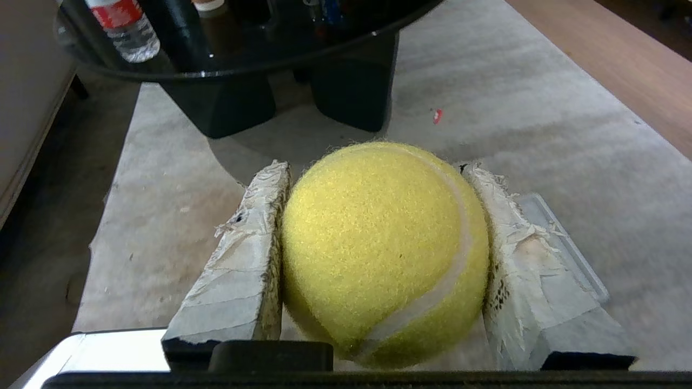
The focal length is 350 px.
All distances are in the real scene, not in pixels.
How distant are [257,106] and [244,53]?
51.6 centimetres

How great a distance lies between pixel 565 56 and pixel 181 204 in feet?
4.317

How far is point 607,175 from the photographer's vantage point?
0.859 metres

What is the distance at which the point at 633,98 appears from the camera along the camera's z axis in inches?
40.13

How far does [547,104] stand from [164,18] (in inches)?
40.73

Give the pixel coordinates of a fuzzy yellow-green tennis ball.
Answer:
(378, 253)

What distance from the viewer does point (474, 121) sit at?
1.024 metres

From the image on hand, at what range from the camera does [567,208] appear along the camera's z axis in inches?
32.07

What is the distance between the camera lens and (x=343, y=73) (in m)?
0.912

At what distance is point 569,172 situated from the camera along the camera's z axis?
0.878 meters

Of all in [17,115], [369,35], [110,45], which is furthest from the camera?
[17,115]

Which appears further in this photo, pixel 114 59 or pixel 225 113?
pixel 225 113

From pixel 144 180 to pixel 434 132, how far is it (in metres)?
0.871

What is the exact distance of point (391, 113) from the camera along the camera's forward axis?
1.086 meters

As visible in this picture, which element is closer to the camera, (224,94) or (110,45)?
(110,45)

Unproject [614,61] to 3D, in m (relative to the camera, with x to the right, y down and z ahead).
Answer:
(0.884, -0.446, 1.126)

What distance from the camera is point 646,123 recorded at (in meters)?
0.951

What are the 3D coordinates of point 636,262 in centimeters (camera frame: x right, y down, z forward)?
(61.0, 13.7, 72.1)
